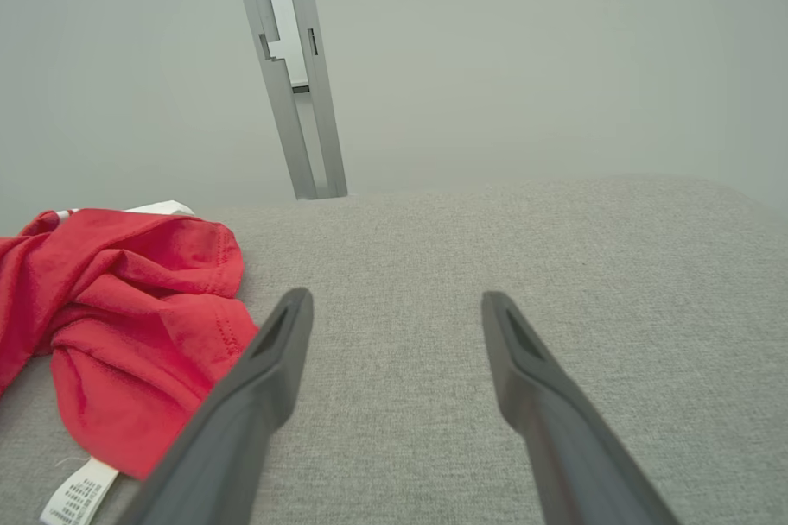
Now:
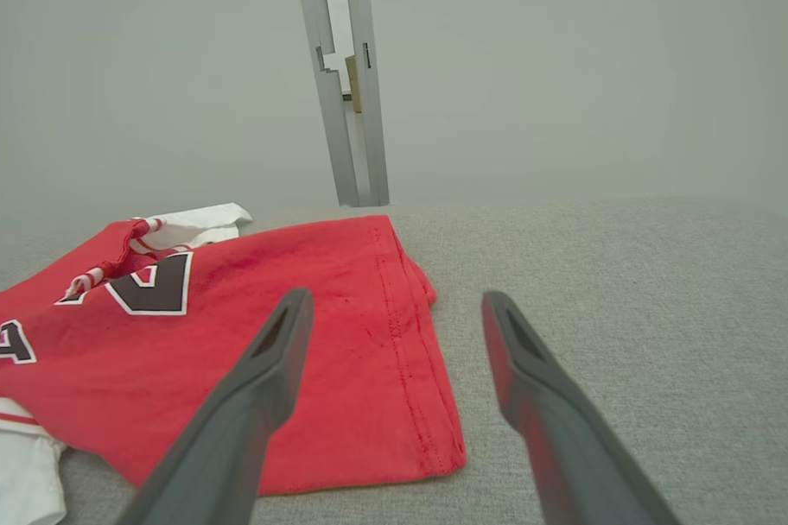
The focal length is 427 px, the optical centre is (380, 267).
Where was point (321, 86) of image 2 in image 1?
[268, 76]
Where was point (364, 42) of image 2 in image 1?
[309, 28]
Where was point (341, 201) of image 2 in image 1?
[298, 194]
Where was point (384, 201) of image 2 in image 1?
[342, 191]
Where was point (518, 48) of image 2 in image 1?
[468, 30]
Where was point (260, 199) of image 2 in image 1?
[210, 192]
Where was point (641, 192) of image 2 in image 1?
[598, 171]
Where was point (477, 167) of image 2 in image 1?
[434, 153]
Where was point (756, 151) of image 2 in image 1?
[707, 125]
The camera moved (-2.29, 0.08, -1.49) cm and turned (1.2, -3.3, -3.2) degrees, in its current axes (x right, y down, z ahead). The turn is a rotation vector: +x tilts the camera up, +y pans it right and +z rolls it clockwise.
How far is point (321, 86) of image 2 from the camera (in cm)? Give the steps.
Match in image 1: (268, 76)
Lens distortion: small
Without the rotation = (268, 76) rotated by (-1.2, 3.3, 3.2) degrees = (305, 84)
Shift in x = 305 - 321 = -16 px
Pixels from centre = 305 - 380 = -75 px
Depth = (focal length * move right - pixels from centre * move ahead) / shift = (427 * (-2.29) - (-75) * (-1.49)) / (-16) = (-977.83 - 111.75) / (-16) = -1089.58 / (-16) = 68.1 cm
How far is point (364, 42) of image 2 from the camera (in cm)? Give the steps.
Match in image 1: (309, 28)
Lens distortion: small
Without the rotation = (309, 28) rotated by (-1.2, 3.3, 3.2) degrees = (348, 38)
Shift in x = 348 - 364 = -16 px
Pixels from centre = 348 - 380 = -32 px
Depth = (focal length * move right - pixels from centre * move ahead) / shift = (427 * (-2.29) - (-32) * (-1.49)) / (-16) = (-977.83 - 47.68) / (-16) = -1025.51 / (-16) = 64.1 cm
